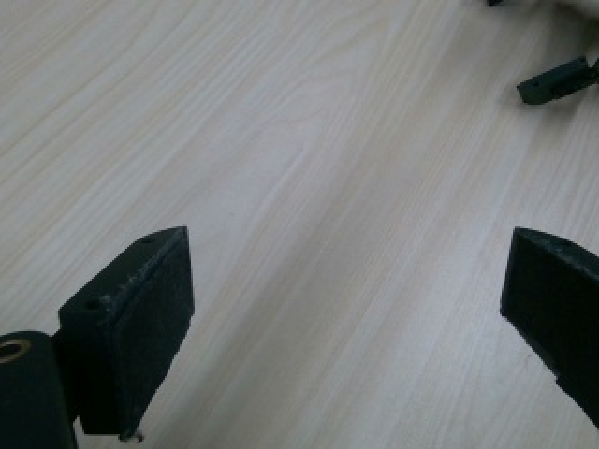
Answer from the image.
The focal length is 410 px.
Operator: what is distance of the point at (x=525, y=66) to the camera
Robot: Approximately 289 mm.
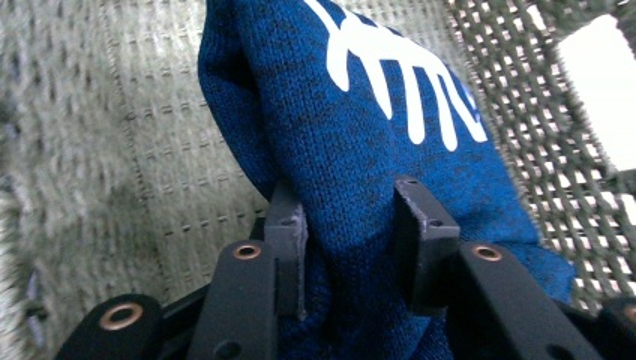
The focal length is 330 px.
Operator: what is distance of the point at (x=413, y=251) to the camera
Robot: Approximately 76 mm.
